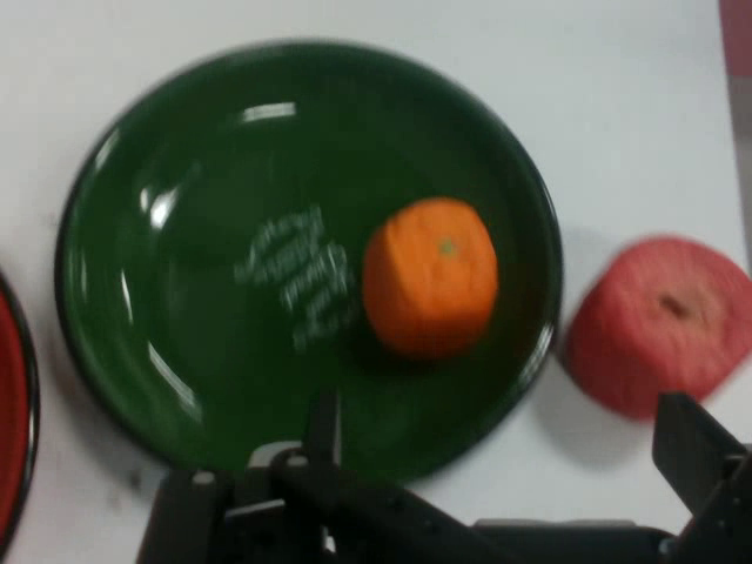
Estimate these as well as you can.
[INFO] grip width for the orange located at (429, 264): 5.7 cm
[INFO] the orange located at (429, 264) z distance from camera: 28.8 cm
